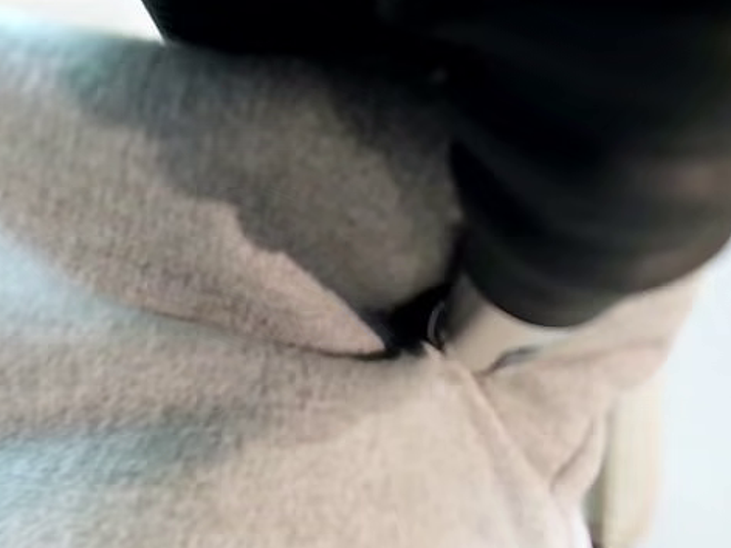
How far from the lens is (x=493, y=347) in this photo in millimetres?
92

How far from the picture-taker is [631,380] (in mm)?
104

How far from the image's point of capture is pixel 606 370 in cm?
10.3

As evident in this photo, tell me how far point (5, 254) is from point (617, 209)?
10.6cm

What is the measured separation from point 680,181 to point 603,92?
1.4 centimetres

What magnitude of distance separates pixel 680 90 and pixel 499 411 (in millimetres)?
79

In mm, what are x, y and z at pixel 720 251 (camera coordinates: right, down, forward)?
(51, -3, 65)

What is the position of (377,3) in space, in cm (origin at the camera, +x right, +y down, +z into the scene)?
(0.2, -3.6, 6.5)

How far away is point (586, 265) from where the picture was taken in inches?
2.75

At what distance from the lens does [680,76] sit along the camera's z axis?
39 mm

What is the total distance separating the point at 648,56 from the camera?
0.128 ft

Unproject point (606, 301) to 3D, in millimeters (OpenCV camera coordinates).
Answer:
(40, 4, 77)

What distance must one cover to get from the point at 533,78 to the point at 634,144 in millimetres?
13

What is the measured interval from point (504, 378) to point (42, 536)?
0.087m

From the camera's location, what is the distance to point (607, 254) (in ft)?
0.215

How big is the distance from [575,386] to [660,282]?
0.042 metres

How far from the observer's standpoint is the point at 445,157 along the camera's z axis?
73 millimetres

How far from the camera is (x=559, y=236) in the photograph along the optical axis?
2.69 inches
